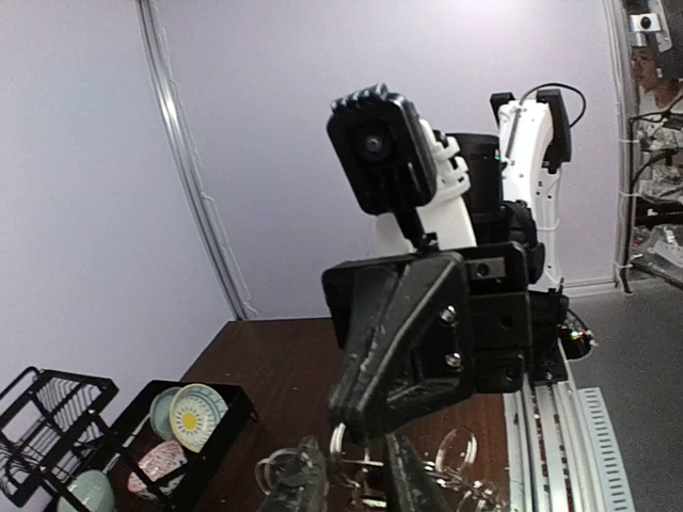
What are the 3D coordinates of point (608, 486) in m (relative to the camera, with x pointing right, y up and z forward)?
(0.329, -0.282, 0.318)

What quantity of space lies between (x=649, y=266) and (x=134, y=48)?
1376mm

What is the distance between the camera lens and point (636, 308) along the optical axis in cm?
59.0

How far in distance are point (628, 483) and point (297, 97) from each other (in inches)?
35.45

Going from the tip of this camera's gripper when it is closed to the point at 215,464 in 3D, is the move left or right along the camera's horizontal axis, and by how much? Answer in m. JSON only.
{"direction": "left", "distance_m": 0.218}

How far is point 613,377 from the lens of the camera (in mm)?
471

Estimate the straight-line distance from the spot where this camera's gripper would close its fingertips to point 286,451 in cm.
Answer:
50.8

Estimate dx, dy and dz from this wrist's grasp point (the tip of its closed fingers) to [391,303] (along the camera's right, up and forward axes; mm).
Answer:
(14, 39, 38)

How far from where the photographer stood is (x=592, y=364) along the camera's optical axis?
515mm

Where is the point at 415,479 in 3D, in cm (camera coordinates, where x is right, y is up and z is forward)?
(1.4, -4.8, 7.0)

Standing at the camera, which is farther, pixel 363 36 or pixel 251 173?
pixel 251 173

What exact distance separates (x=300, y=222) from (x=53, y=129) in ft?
1.973

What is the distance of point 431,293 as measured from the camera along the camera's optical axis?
0.130 metres

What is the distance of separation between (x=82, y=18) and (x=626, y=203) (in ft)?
4.144

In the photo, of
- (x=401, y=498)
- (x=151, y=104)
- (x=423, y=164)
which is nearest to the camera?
(x=401, y=498)

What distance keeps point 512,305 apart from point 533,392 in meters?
0.465

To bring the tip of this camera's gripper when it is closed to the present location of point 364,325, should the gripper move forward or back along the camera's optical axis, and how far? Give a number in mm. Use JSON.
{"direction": "forward", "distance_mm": 34}

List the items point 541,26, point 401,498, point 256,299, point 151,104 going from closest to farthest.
point 401,498, point 541,26, point 151,104, point 256,299

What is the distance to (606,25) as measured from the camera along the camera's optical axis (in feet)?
1.551

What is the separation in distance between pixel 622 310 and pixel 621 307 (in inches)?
0.53

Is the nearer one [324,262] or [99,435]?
[99,435]

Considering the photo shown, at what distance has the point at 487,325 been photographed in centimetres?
15.2

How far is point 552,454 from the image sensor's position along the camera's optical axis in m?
0.398

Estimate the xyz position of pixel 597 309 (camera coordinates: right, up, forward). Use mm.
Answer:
(517, -92, 634)

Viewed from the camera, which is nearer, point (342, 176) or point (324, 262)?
point (342, 176)

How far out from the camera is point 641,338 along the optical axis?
517 mm

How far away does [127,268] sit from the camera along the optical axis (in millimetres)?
674
